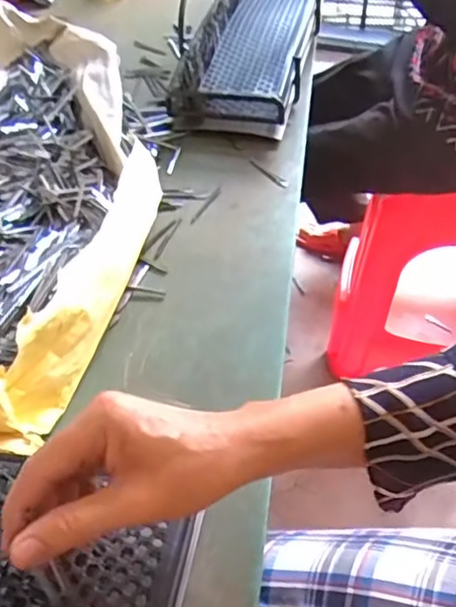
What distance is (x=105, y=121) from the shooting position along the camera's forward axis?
75.2 centimetres

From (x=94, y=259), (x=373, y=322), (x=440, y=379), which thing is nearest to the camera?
(x=440, y=379)

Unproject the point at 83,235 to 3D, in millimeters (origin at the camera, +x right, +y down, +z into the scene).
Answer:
(-149, -70, 635)

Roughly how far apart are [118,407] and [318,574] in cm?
25.5

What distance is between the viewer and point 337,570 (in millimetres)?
443

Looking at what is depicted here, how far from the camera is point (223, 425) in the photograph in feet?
1.00

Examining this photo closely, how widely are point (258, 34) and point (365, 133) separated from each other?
21.6 centimetres

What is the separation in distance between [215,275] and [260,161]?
0.21m

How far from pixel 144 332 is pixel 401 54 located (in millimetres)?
720

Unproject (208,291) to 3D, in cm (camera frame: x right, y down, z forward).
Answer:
(-2.0, -1.2, 60.6)

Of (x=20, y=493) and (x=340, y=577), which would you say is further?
(x=340, y=577)

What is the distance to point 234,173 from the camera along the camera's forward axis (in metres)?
0.74

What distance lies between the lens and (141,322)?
0.58m

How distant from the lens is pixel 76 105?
2.690 ft

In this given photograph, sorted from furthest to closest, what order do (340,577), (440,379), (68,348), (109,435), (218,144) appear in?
(218,144), (68,348), (340,577), (440,379), (109,435)

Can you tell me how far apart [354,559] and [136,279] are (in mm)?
338

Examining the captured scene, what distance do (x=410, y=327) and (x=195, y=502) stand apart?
1189mm

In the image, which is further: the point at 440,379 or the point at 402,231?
the point at 402,231

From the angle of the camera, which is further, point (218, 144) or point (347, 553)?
point (218, 144)

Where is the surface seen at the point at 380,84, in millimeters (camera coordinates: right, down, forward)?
(281, -403, 1105)

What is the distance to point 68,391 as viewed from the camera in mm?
510

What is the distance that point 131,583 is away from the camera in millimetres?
346

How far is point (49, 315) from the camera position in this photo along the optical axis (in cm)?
49.5
